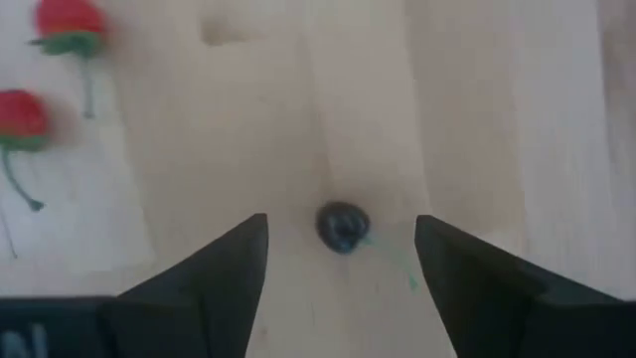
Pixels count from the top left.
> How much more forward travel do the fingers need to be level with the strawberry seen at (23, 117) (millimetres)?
around 39 millimetres
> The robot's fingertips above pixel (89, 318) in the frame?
yes
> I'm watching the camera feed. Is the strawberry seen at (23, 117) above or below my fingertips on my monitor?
above
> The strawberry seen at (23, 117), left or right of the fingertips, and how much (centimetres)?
left 13.6 centimetres
